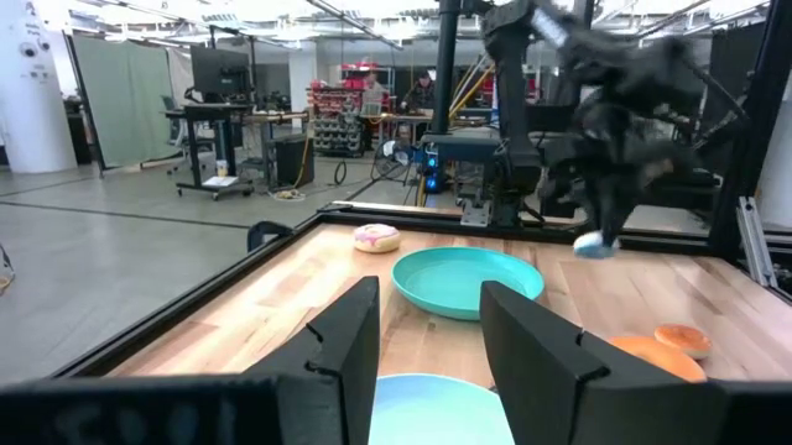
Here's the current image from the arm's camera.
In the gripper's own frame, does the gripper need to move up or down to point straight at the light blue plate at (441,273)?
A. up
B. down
B
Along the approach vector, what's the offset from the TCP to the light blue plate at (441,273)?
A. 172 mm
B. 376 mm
B
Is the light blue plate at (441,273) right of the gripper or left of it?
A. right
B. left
A
